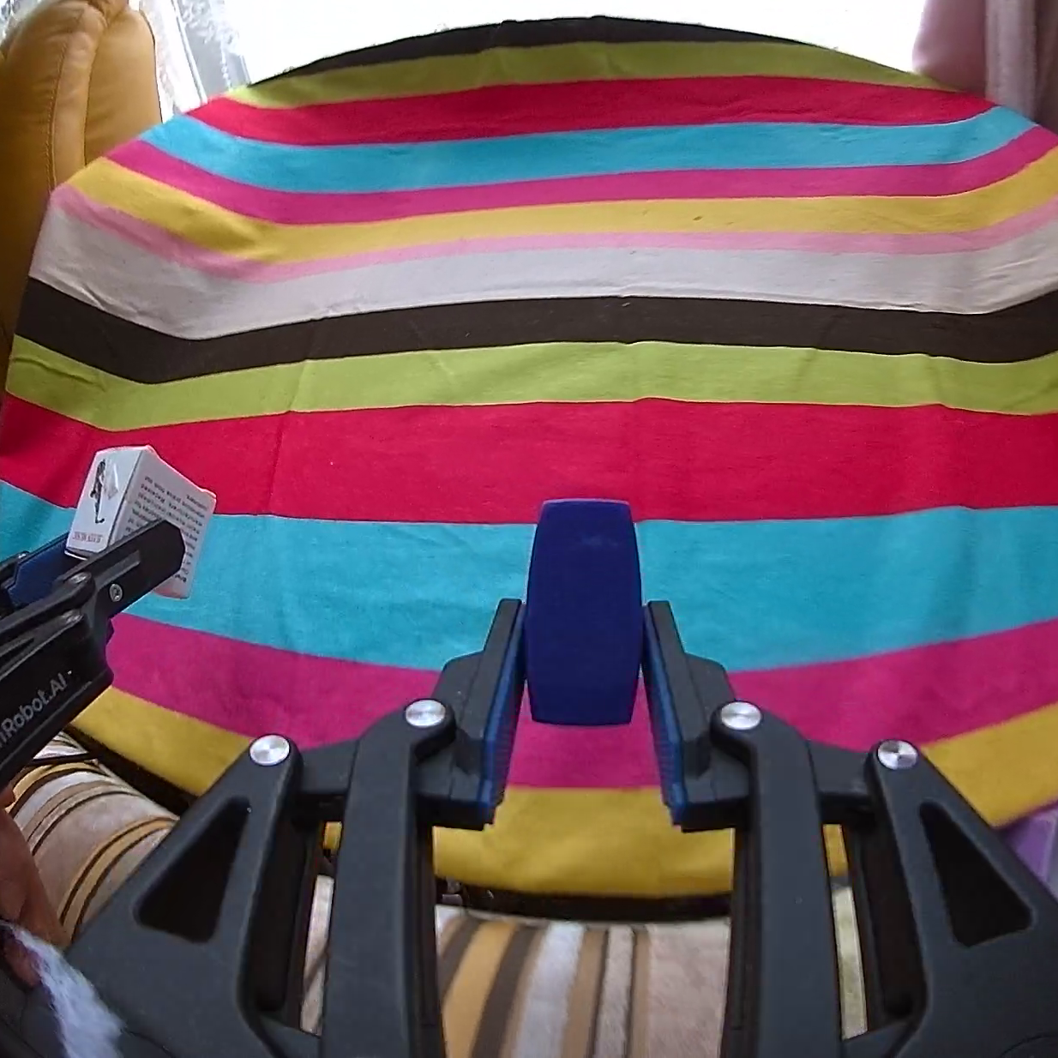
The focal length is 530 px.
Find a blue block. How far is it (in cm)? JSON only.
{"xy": [585, 615], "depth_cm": 9.9}
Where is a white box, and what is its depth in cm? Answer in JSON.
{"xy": [132, 487], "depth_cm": 12.0}
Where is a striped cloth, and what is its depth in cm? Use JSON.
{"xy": [870, 344], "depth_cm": 27.5}
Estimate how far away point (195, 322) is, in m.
0.319
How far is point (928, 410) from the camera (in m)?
0.245
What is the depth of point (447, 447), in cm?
24.3
